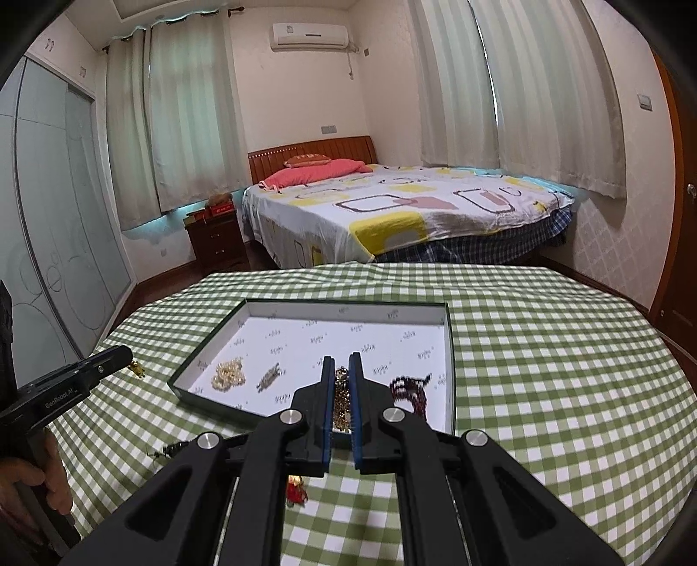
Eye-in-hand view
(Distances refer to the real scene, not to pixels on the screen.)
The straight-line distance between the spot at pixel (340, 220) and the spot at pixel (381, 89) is 2.44 m.
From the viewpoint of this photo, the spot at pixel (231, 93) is 1.74 m away.
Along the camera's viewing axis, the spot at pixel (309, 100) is 2.21 m out.
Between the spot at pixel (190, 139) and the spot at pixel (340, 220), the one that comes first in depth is the spot at pixel (340, 220).
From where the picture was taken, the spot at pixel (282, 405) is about 0.28 m away.
